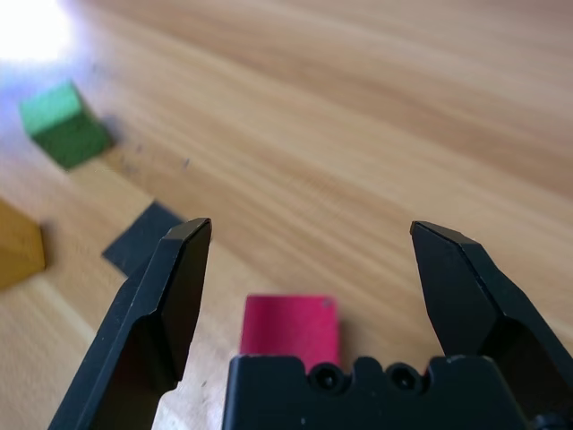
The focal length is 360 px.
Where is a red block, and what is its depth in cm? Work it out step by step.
Pixel: (292, 328)
Opposite edges: (242, 333), (339, 333)
Apparent span = 339 - 242 = 97 px
Physical span ≈ 4.0 cm
Depth = focal length × physical span / apparent span = 360 × 4.0 / 97 = 14.8 cm
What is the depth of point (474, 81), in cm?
25.9
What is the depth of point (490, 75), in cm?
26.0
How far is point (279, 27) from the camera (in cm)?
32.9
